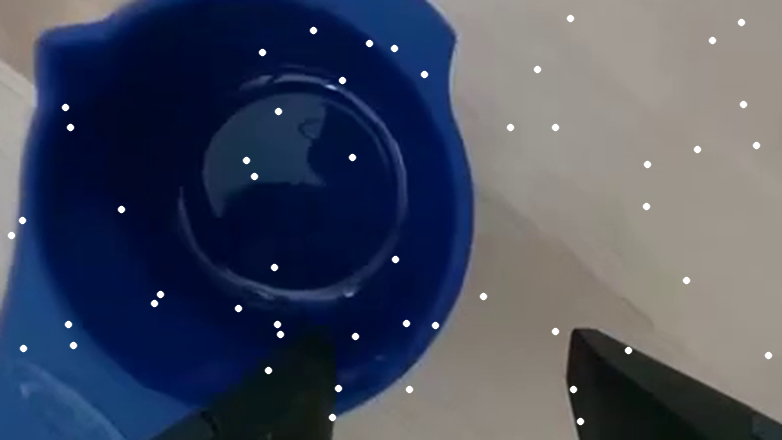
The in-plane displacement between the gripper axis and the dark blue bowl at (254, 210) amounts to 45 millimetres to the left and 9 millimetres up.
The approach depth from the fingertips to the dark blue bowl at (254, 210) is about 49 millimetres.
